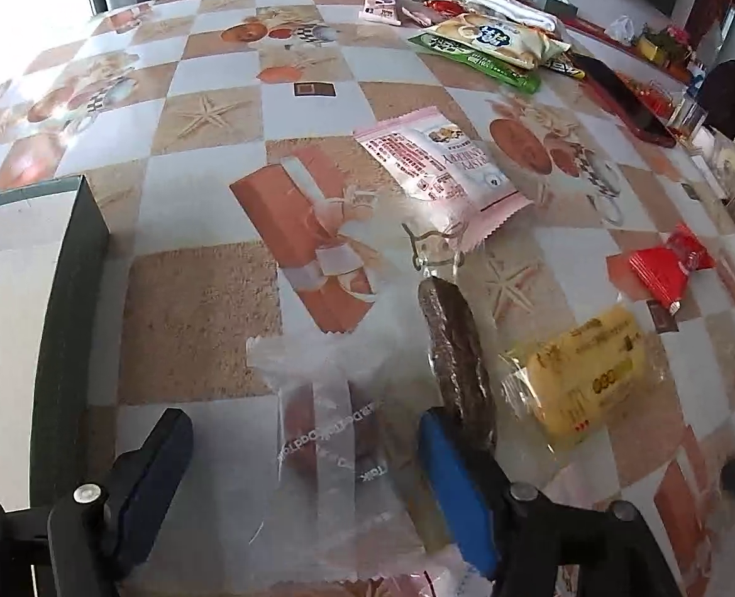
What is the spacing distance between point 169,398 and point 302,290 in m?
0.06

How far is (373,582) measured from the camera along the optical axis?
9.3 cm

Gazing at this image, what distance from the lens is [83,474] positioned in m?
0.09

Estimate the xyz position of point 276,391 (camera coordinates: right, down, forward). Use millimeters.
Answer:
(-29, 30, 119)

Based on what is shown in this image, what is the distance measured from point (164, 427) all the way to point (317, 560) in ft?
0.20

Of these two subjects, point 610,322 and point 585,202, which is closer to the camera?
point 610,322

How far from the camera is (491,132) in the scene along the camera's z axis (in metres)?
0.21

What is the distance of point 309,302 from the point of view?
137mm

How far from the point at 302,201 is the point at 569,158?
17.9 centimetres

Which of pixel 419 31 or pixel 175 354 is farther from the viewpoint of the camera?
pixel 419 31

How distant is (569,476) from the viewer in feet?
0.39

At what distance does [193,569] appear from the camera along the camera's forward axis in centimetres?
8.6

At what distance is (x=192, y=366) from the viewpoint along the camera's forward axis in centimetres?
11.8

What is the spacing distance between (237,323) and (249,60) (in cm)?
20.7

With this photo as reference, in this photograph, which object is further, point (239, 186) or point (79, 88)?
point (79, 88)

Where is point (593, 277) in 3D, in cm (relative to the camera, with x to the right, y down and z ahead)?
(11.3, -1.1, 16.8)

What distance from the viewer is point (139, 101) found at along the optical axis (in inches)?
7.58
